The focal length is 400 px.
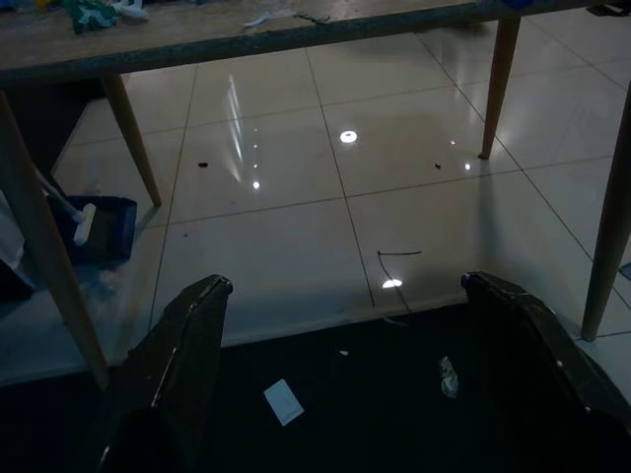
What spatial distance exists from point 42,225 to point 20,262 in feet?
1.98

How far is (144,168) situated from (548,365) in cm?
119.1

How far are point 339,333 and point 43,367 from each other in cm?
69.8

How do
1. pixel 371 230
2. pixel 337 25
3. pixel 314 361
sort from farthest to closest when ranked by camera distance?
pixel 371 230
pixel 314 361
pixel 337 25

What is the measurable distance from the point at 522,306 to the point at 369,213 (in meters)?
1.09

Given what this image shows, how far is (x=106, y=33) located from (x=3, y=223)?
2.881ft

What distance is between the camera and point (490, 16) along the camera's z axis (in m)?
0.37

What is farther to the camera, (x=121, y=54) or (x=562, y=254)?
(x=562, y=254)

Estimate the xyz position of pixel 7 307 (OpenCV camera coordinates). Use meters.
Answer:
(-0.831, 0.194, 1.067)

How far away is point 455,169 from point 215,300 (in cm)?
124.3

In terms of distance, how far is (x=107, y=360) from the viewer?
0.94m

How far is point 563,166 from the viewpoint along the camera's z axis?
1222 millimetres

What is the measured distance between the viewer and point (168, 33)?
0.38 metres

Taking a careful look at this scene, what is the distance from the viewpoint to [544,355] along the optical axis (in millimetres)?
73

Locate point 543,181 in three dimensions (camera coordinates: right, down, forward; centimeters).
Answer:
(66.5, -15.8, 118.4)

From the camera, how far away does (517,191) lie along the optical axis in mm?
1167

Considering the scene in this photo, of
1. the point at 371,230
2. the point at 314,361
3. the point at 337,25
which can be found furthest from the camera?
the point at 371,230

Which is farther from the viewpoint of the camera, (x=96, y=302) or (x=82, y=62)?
(x=96, y=302)

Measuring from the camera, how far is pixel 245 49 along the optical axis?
36.9cm

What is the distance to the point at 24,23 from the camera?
44.7 centimetres

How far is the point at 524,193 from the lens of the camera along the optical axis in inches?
45.65

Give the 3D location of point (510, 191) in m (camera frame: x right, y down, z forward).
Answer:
(0.558, -0.127, 1.169)

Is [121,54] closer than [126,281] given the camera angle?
Yes
